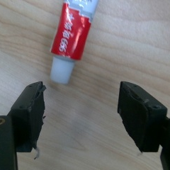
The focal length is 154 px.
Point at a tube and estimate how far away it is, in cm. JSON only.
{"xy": [72, 35], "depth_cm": 9.2}
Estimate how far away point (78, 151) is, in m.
0.15
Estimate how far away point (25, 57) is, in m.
0.12
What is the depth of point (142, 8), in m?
0.11
